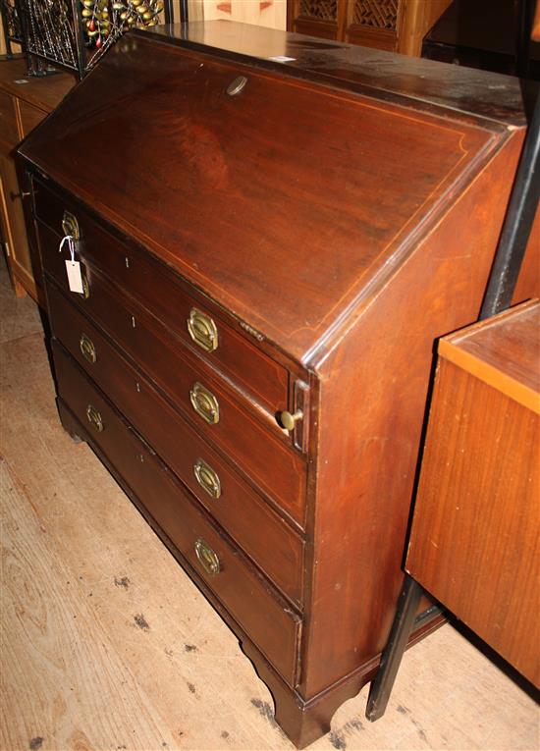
Prompt: How far is the dark wooden panel at (x=389, y=425) away from the slant front fall lid at (x=256, y=180), in feet?
Response: 1.6

Prompt: Where along the depth axis is the brass drawer handle at (x=202, y=330), counting from the camera, in feet?
Response: 6.3

Prompt: What distance separates the black metal rod at (x=393, y=649) from the camera, in feet?
Response: 6.9

Prompt: The paper auction tag at (x=73, y=267) is how far from the camera, in feet?
Response: 7.8

Prompt: Ranking the drawer front at (x=186, y=521) and the dark wooden panel at (x=389, y=425) by distance from the camera, which comes out farther?
Response: drawer front

Prompt: Work out how far the paper auction tag at (x=73, y=267) is from the brass drawer handle at (x=202, y=330). I need it in feet.
Response: 1.9

